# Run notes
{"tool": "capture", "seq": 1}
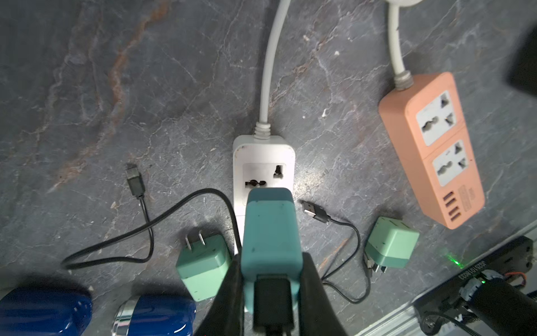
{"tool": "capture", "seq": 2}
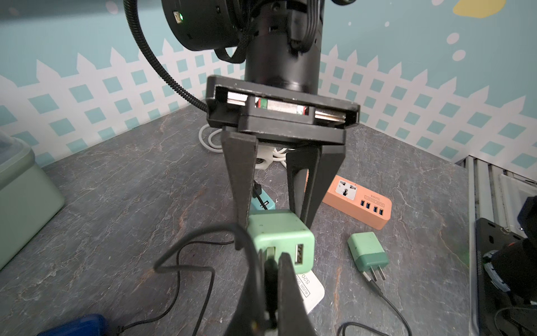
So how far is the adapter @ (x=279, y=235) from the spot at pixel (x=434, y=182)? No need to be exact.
Looks like 473mm.
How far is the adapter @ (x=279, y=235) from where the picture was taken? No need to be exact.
Estimated at 107mm.
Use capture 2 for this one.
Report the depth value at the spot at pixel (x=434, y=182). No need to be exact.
About 415mm.
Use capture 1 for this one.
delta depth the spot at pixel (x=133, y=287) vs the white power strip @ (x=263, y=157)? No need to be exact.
Roughly 44mm farther from the camera.
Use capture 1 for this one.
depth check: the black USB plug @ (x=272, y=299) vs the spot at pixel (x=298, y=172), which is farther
It would be the spot at pixel (x=298, y=172).
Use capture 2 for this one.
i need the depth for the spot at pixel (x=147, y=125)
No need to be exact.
Around 487mm.
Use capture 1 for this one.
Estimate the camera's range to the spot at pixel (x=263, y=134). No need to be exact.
The depth is 155mm.
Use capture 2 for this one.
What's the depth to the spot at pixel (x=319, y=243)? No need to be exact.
303mm, roughly.
